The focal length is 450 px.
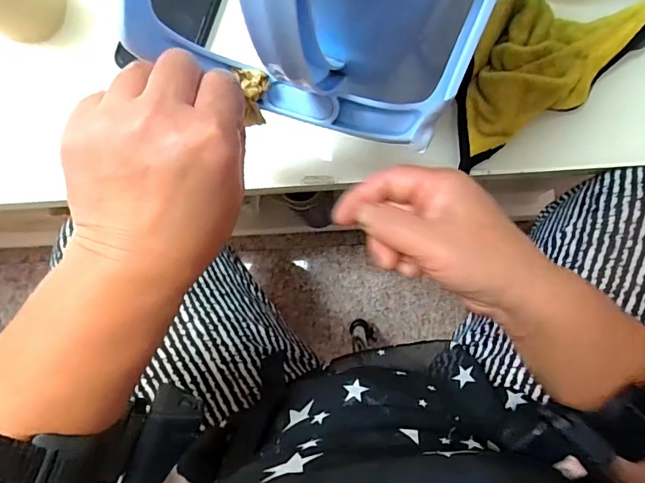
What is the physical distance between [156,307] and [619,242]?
0.350 metres

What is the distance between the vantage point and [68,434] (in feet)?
0.743

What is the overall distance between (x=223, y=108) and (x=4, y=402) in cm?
16.4

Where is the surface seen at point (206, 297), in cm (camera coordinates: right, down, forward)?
(-10.9, 5.3, 44.4)

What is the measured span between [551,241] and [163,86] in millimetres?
350

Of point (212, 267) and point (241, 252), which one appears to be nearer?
point (212, 267)

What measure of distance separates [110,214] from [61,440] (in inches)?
4.29

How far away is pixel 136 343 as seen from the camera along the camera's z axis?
9.21 inches

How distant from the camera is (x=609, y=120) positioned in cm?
42.0

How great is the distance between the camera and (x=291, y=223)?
0.709m

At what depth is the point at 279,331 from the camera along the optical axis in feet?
1.593

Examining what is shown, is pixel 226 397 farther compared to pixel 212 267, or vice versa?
pixel 212 267

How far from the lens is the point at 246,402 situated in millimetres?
422

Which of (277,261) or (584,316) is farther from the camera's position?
(277,261)

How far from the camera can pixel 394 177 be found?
28.4cm

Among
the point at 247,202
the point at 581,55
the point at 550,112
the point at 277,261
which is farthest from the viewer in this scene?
the point at 277,261

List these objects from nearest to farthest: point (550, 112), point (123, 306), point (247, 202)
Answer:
point (123, 306) → point (550, 112) → point (247, 202)

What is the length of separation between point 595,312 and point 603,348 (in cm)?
1.9

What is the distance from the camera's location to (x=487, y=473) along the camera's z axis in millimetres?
222

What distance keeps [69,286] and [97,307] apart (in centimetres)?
2.0

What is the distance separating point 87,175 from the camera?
21.9 cm

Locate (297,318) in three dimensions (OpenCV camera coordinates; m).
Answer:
(-0.043, 0.139, 0.827)

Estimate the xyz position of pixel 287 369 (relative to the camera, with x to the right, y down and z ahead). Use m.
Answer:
(-0.034, 0.129, 0.463)
